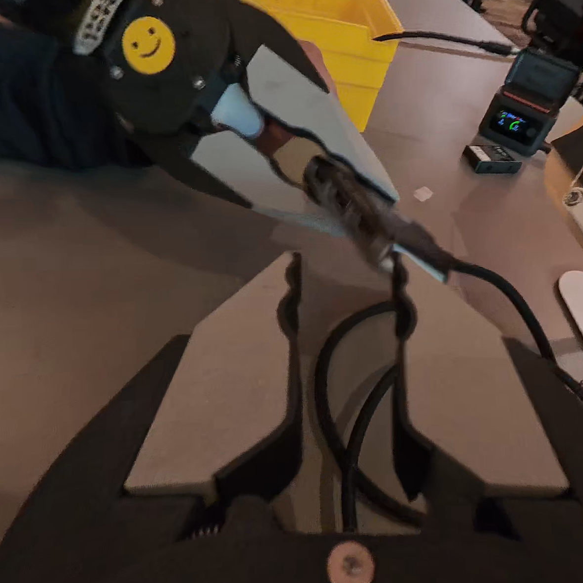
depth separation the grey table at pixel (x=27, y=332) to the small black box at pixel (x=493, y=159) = 16.6 centimeters
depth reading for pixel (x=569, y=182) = 25.4 centimeters
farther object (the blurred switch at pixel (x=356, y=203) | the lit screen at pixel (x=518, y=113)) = the lit screen
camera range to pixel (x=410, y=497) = 17.9 centimeters
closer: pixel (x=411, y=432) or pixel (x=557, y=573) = pixel (x=557, y=573)
